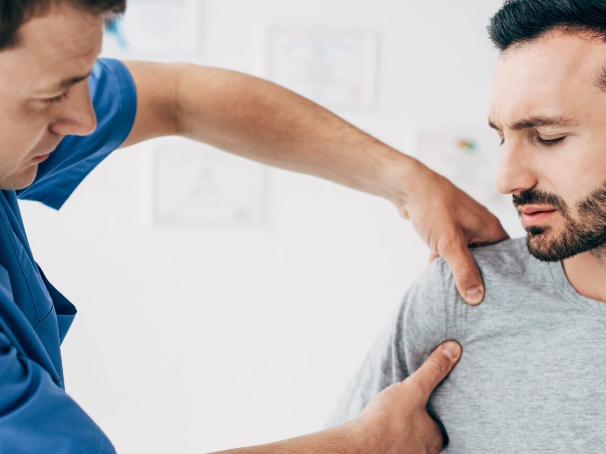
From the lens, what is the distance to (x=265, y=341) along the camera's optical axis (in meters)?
2.83

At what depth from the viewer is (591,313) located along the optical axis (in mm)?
1161

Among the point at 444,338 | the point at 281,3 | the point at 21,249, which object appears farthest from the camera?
the point at 281,3

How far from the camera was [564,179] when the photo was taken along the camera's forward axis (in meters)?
1.09

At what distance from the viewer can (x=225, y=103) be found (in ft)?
4.16

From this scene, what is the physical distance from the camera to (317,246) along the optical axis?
2.80 metres

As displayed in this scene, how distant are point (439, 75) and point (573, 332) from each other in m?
1.81

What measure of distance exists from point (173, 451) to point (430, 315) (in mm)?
1906

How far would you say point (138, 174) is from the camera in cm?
279

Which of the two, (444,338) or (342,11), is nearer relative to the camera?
(444,338)

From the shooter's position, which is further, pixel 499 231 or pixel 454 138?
pixel 454 138

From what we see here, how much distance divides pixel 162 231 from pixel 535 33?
196cm

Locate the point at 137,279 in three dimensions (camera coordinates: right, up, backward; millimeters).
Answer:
(-672, -216, -2797)

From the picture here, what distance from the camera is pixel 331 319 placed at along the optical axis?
283 cm

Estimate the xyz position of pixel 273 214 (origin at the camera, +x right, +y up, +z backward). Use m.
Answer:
(-0.12, 0.05, -2.80)

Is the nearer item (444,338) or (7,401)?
(7,401)

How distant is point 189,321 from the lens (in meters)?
2.81

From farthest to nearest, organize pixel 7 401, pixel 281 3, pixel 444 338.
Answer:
pixel 281 3
pixel 444 338
pixel 7 401

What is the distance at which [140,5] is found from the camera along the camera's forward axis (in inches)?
109

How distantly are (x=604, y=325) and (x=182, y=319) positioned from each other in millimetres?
1966

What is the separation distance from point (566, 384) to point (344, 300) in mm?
1702

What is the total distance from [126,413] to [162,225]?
0.79m

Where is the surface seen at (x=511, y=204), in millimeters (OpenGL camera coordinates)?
(878, 94, -2797)
